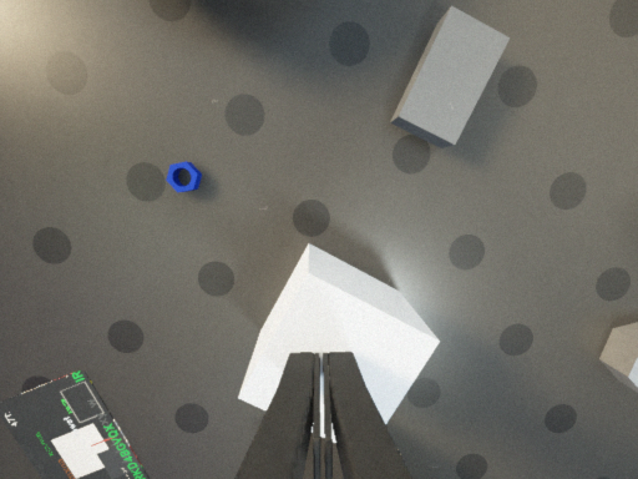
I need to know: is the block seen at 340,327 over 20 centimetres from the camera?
nope
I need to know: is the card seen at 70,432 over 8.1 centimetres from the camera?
yep
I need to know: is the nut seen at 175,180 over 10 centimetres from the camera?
yep
